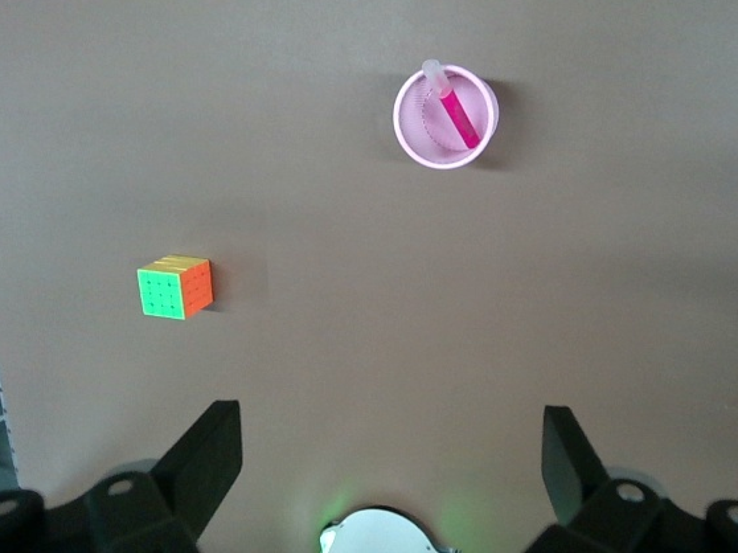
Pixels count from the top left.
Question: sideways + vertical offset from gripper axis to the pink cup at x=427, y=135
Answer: right: 0.5in and up: 5.5in

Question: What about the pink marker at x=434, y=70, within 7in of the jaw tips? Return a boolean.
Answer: false

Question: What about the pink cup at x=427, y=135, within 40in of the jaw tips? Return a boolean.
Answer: true

